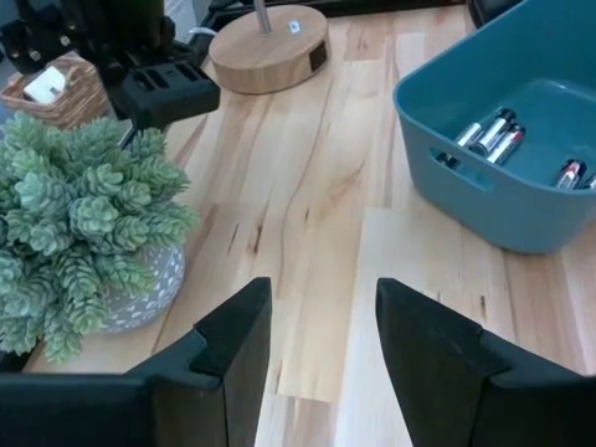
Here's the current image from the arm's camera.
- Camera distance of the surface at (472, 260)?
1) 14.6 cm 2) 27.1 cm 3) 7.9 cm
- 2)
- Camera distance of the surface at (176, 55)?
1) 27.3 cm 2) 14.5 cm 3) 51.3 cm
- 1)
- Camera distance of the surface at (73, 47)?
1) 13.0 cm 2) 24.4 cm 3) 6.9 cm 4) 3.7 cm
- 2)
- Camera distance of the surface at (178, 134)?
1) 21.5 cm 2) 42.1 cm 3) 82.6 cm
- 2)
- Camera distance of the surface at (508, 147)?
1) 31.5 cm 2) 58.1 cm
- 1)
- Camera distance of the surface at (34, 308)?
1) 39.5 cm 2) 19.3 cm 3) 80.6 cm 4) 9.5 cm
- 2)
